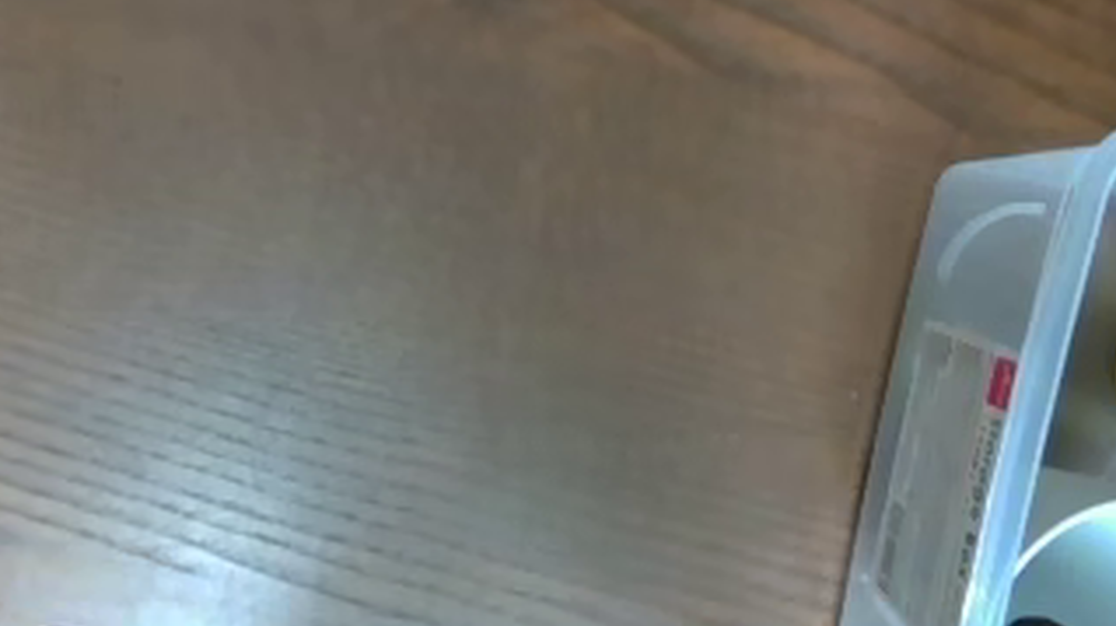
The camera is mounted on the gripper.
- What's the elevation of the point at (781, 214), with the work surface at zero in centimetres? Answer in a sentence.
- Its height is 0 centimeters.
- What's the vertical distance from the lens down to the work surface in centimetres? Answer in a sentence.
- It's 33 centimeters up.
